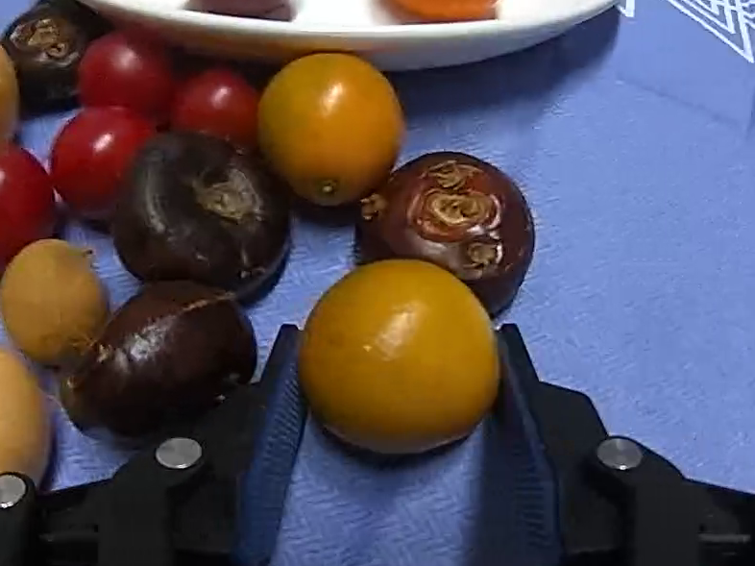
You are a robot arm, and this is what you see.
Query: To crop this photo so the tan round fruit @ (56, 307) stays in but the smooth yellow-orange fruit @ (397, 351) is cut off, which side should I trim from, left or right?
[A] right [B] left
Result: [A] right
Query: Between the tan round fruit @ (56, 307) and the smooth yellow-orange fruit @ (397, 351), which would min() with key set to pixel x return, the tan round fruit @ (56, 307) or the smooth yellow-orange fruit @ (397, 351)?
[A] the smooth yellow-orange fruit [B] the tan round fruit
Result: [B] the tan round fruit
